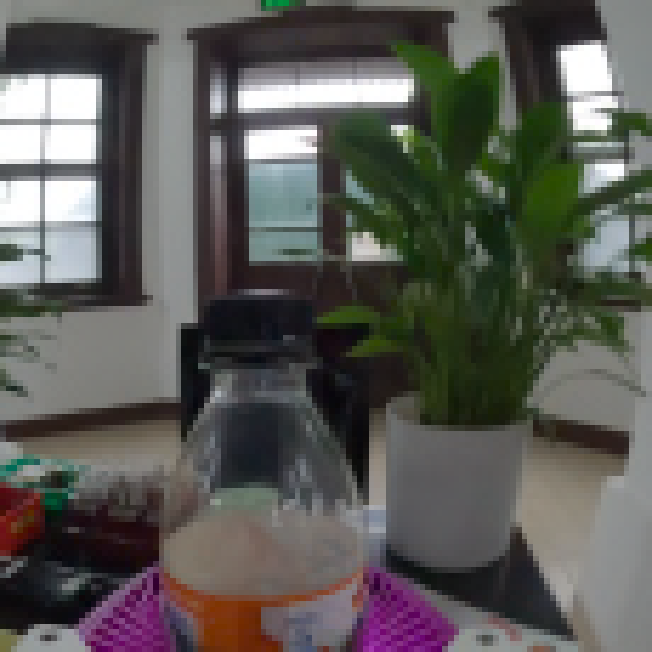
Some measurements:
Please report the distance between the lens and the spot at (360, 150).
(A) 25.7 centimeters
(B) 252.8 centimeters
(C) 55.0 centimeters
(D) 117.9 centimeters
(C)
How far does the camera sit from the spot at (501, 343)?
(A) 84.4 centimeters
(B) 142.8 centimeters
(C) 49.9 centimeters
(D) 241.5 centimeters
(C)
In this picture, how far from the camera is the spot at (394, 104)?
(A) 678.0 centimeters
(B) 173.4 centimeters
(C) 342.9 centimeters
(C)
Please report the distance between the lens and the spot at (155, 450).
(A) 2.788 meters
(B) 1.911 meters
(A)
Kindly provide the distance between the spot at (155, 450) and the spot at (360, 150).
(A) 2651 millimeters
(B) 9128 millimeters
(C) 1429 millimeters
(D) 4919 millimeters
(A)
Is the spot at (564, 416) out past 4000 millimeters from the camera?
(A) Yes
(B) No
(B)
